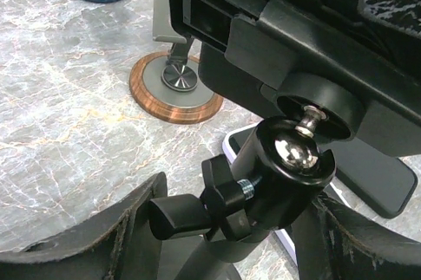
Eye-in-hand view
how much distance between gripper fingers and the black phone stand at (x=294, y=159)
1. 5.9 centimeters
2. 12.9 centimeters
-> 1.
